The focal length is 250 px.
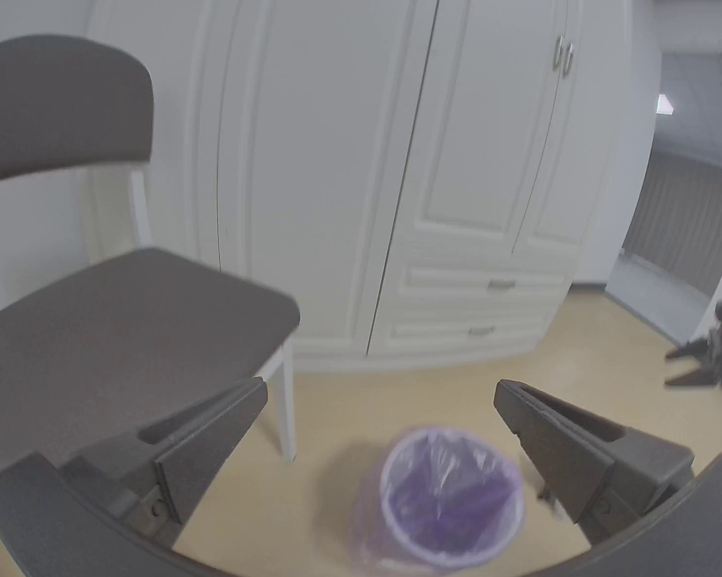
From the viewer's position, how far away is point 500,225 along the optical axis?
2.065ft

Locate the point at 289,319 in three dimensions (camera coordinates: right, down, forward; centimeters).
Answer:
(-9.1, 4.1, 32.1)

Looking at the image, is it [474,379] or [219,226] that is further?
[474,379]

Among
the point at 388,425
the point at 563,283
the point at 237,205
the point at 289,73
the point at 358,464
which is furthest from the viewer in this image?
the point at 563,283

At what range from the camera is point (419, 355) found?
2.708 ft

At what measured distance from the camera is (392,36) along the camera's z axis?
1.173 feet

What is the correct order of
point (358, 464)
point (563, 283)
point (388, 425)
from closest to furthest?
point (358, 464) → point (388, 425) → point (563, 283)

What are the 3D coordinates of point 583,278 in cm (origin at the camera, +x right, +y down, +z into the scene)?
(183.5, -3.9, 164.9)

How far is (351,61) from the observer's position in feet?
1.244

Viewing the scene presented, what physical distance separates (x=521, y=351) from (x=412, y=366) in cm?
52.7

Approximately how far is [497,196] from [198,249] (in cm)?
75.6

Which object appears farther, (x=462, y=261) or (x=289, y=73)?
(x=462, y=261)

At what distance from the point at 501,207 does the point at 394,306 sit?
40.4cm

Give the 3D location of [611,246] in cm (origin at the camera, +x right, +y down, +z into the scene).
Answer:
(217.1, -30.5, 156.9)

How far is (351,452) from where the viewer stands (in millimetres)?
578

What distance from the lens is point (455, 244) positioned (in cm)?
63.5

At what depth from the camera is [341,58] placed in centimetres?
37.3

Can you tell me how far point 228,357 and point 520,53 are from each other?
0.836m

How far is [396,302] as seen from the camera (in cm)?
69.6

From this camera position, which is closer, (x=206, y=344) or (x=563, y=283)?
(x=206, y=344)

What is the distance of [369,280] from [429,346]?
337 mm

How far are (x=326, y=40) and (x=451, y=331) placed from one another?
84.5 cm

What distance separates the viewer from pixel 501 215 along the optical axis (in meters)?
0.614
